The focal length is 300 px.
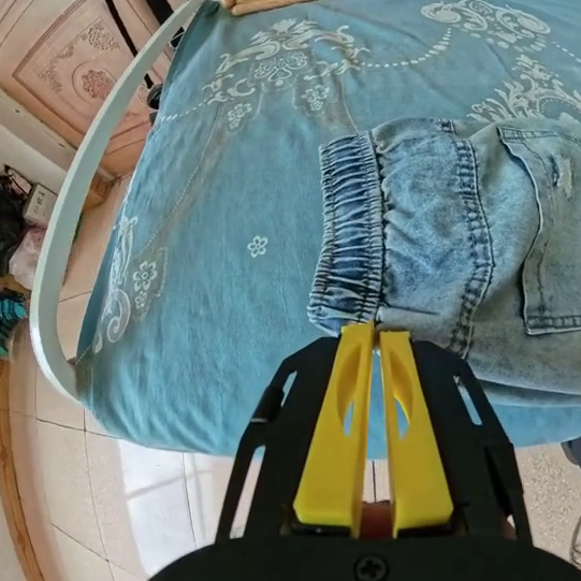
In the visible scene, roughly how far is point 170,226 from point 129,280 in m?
0.086

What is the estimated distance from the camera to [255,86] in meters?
0.430

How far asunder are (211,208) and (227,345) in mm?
168

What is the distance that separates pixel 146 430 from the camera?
1.014ft

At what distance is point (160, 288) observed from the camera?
1.150 feet

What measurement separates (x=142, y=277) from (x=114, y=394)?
0.472ft

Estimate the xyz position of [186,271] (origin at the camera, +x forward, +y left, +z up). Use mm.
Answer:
(343, 119, 24)

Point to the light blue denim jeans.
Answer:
(549, 248)

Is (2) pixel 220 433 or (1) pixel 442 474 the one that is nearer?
(1) pixel 442 474

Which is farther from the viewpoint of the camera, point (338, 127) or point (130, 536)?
point (130, 536)

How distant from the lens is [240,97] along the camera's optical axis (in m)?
0.431

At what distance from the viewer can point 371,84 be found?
0.358 m

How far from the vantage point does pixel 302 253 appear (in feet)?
0.973

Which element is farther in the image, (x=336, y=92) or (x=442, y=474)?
(x=336, y=92)

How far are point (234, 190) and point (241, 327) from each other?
0.549 feet

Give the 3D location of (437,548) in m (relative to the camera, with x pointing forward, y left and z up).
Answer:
(0.038, -0.025, -0.048)

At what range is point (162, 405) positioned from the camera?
30.3 cm

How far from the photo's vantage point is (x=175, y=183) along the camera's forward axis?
0.407m
